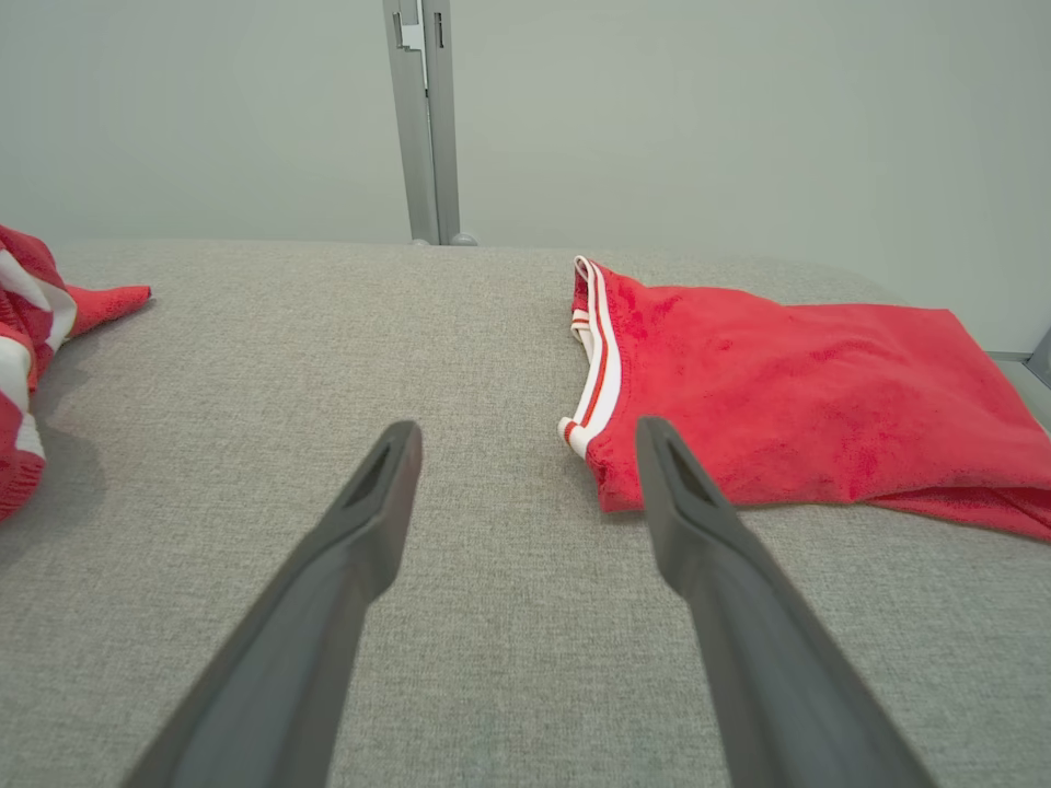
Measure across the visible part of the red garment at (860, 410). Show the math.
Actual size ~ 21.3 cm
Edge pixels: (587, 383), (1041, 428)
Apparent size = sqrt((1041 - 587)**2 + (428 - 383)**2) = 456 px
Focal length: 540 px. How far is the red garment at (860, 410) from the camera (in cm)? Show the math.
Depth = focal length * actual size / apparent size = 540 * 21.3 / 456 = 25.2 cm
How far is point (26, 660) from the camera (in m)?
0.173
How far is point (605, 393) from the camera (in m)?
0.253
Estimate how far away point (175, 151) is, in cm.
68.7
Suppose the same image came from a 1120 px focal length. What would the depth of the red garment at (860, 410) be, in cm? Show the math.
Depth = focal length * actual size / apparent size = 1120 * 21.3 / 456 = 52.3 cm
